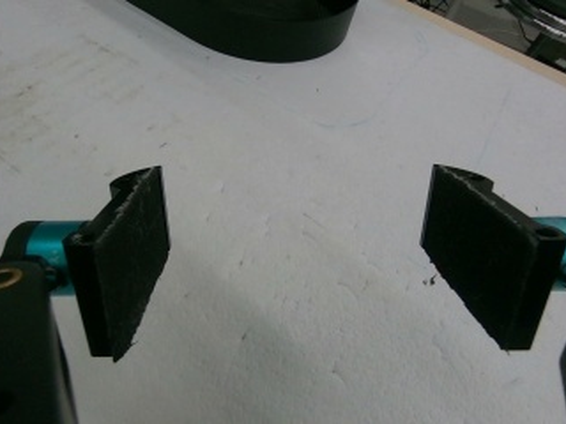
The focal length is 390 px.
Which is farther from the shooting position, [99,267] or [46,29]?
[46,29]

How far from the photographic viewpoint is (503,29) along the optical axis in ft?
6.224

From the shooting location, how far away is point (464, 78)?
30.5cm

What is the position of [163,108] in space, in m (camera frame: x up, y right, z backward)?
(0.059, -0.069, -0.217)

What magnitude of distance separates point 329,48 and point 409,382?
23.1 cm

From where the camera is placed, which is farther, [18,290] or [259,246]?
[259,246]

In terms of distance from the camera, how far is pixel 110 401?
12.8 cm

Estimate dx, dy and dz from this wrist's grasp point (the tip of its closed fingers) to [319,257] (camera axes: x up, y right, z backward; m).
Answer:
(-0.014, 0.013, -0.066)

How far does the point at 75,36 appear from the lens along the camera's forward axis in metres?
0.243

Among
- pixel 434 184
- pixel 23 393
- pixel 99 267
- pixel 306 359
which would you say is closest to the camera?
pixel 23 393

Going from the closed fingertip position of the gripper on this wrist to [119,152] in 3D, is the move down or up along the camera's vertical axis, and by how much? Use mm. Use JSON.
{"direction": "up", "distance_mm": 37}

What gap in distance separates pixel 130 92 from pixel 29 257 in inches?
6.58

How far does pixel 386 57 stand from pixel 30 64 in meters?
0.246

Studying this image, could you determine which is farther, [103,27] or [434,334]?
[103,27]

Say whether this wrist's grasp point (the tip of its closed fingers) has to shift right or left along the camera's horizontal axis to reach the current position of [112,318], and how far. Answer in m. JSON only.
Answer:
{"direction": "left", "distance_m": 0.037}

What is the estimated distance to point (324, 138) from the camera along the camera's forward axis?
0.748 ft

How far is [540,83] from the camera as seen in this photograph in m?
0.321

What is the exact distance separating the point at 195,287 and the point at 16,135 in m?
0.123

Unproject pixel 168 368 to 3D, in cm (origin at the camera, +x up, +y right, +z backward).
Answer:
(-5.7, -4.2, -13.8)

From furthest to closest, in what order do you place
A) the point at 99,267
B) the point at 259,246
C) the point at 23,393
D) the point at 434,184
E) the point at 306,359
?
1. the point at 259,246
2. the point at 306,359
3. the point at 434,184
4. the point at 99,267
5. the point at 23,393

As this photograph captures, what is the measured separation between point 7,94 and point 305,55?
7.32 inches

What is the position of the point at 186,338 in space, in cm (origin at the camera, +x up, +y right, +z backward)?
(-4.8, -3.7, -14.5)

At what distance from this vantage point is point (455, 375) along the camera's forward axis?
159 millimetres

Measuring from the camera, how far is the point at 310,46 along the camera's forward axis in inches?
10.61

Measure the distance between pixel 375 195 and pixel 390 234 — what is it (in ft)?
0.081

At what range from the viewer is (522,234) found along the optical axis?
3.08 inches

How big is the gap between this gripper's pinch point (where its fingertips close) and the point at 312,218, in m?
0.079
